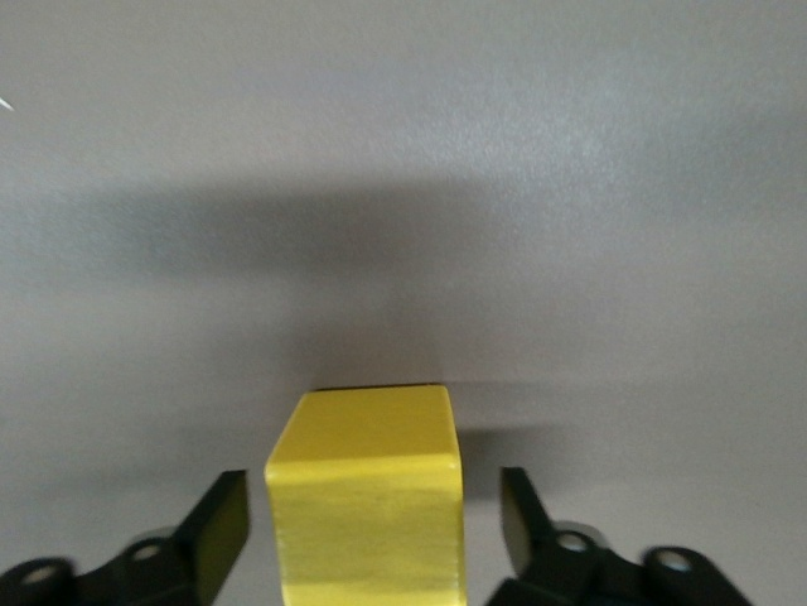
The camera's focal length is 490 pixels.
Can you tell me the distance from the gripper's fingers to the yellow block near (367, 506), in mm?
42
